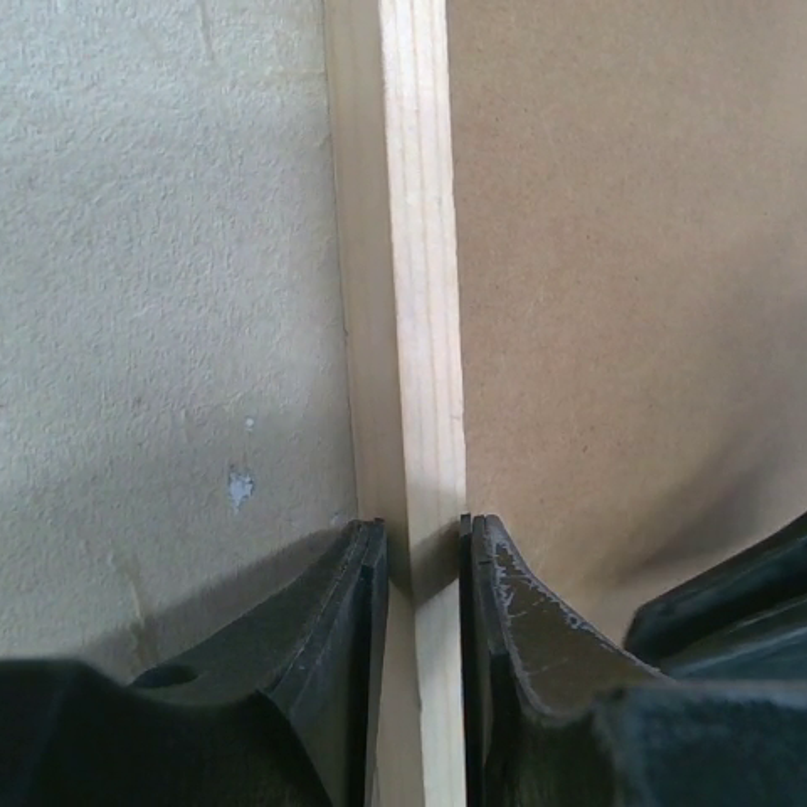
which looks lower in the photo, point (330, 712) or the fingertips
point (330, 712)
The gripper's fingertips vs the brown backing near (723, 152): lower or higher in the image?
lower
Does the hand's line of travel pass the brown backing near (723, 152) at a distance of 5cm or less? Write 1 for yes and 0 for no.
0
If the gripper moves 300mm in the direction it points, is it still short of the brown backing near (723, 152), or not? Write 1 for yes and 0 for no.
0
